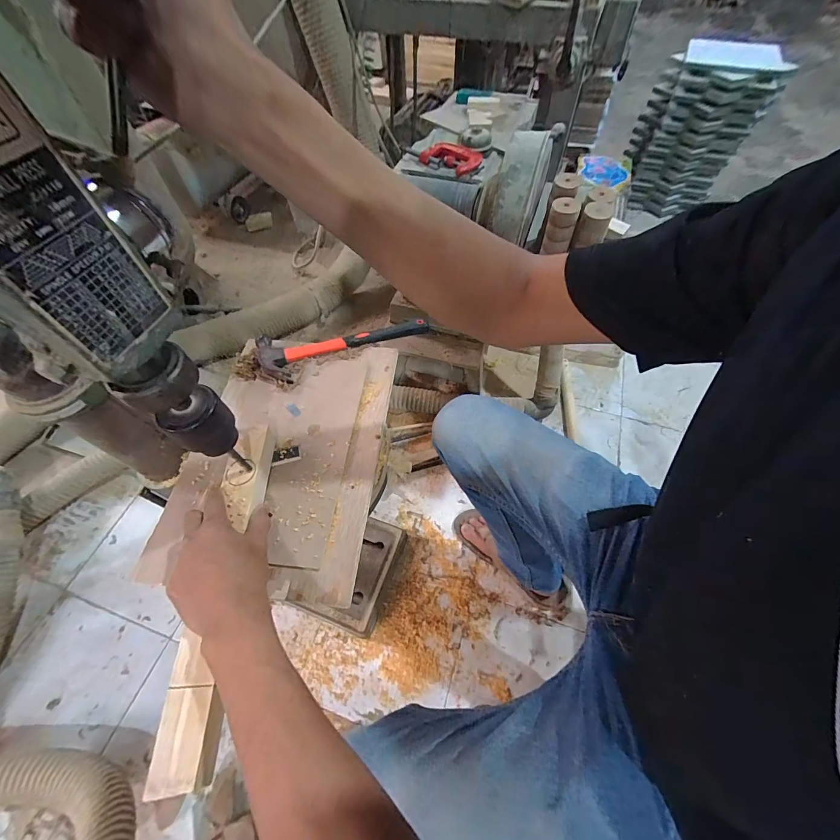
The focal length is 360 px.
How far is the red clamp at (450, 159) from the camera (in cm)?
69.2
